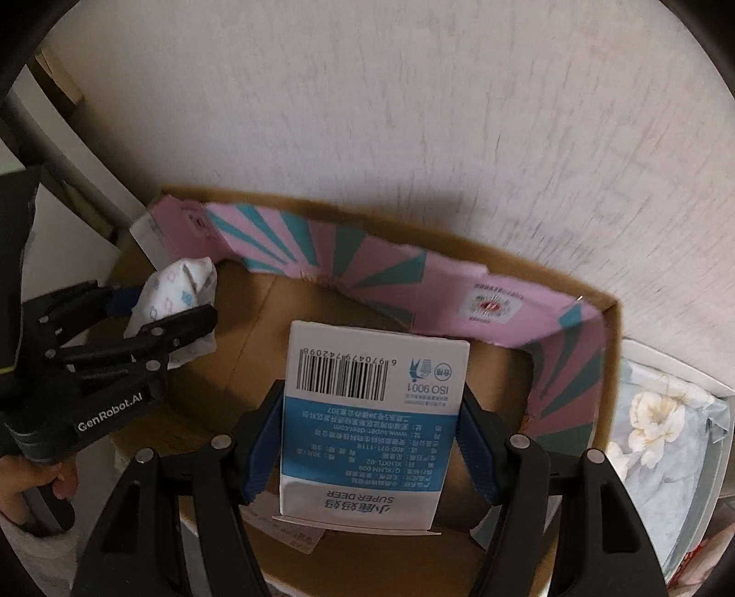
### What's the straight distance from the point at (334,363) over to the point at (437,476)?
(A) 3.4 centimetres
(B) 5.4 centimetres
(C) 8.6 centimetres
B

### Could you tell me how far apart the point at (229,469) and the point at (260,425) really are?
1.8 centimetres

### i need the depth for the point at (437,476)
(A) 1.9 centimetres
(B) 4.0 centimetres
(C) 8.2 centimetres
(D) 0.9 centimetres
C

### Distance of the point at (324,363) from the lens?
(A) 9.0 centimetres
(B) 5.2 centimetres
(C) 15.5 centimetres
A

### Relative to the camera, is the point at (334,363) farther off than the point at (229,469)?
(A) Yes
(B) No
A

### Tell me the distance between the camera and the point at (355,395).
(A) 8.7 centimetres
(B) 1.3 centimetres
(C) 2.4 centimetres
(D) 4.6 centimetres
A

